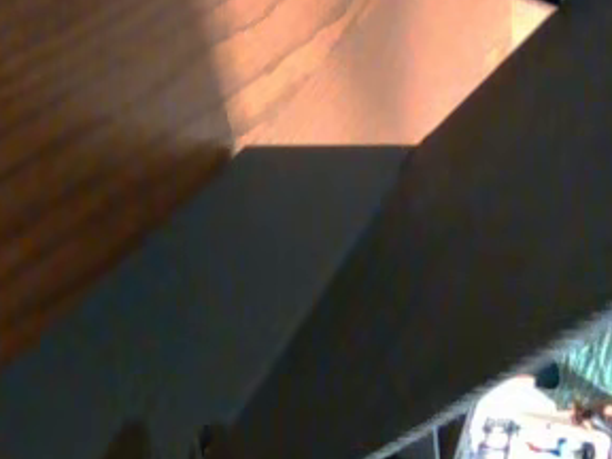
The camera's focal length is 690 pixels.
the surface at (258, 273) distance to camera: 219 millimetres.
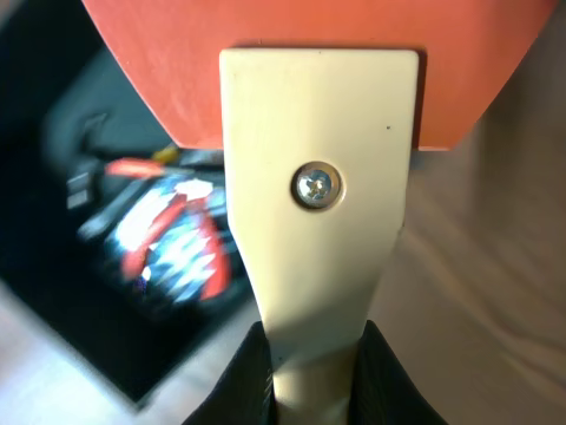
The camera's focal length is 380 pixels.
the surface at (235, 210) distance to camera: 71 millimetres.
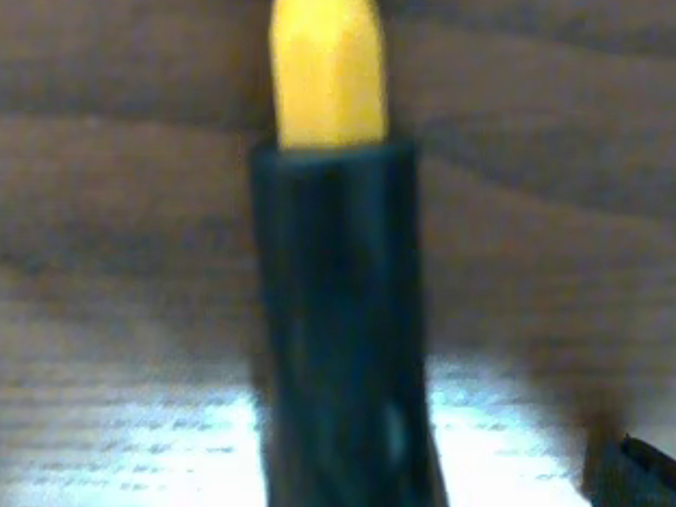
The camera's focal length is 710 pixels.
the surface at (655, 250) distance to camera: 94 millimetres.
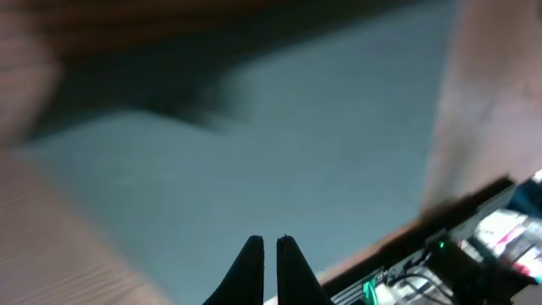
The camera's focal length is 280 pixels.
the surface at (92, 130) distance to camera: 174 millimetres.
